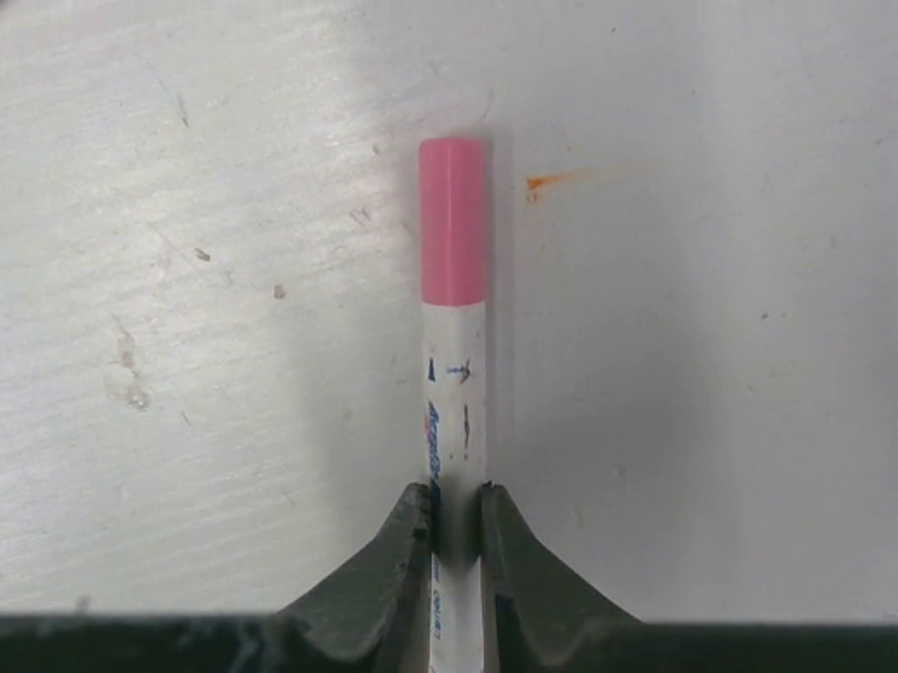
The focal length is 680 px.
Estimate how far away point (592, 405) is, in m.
0.15
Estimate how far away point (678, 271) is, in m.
0.14
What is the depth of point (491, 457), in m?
0.15
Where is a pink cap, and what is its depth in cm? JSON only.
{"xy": [451, 217], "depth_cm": 12.3}
